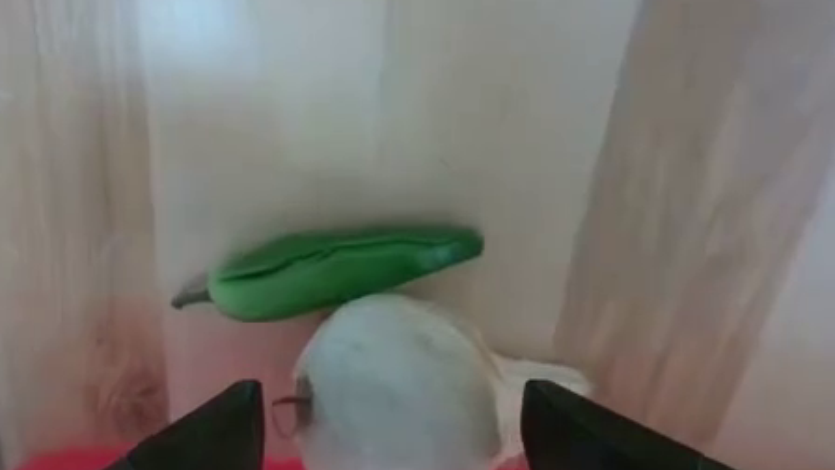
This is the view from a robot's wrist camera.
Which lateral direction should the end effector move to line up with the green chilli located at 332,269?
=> left
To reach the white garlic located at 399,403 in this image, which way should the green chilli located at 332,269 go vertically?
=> down
